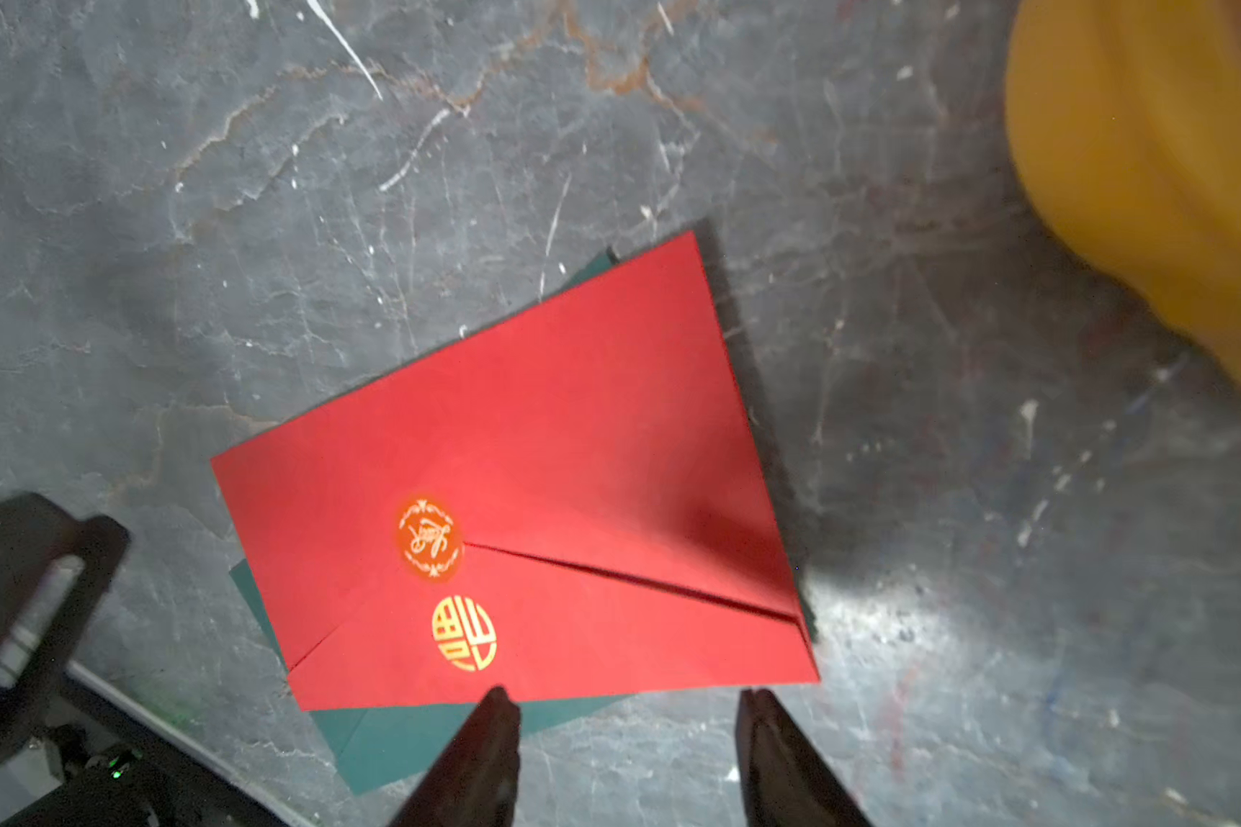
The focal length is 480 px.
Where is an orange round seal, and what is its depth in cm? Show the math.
Location: (428, 532)
Edges: (402, 514), (458, 564)
Size in the image = √((458 - 402)² + (564 - 514)²) = 75 px
Real size ≈ 2.6 cm
Depth = focal length · real size / size in the image = 480 · 2.6 / 75 = 16.6 cm
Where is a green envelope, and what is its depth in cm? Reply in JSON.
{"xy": [384, 742], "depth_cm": 19.8}
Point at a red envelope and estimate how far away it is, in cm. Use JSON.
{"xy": [510, 520], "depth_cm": 15.3}
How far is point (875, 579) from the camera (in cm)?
11.9
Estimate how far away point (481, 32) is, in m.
0.13
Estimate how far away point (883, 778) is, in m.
0.13
